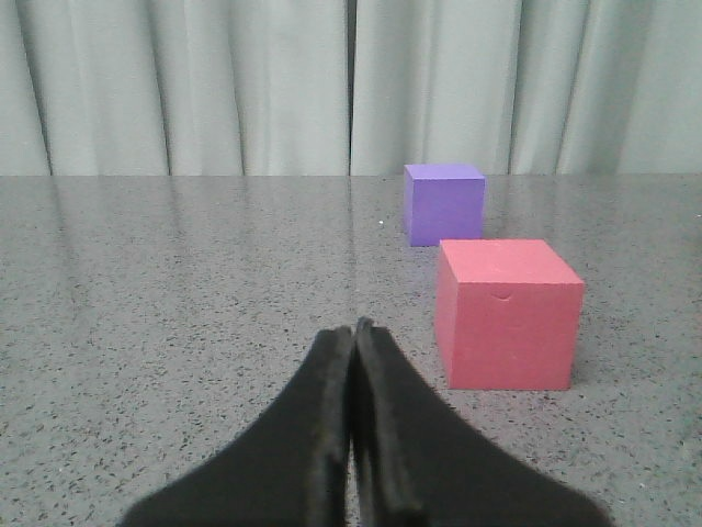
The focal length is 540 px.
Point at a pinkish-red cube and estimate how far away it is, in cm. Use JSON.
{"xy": [508, 293], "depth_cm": 25.5}
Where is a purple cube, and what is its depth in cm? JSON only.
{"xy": [444, 194], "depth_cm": 45.0}
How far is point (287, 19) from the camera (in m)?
0.66
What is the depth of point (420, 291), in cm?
38.0
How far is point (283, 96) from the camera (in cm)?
69.1
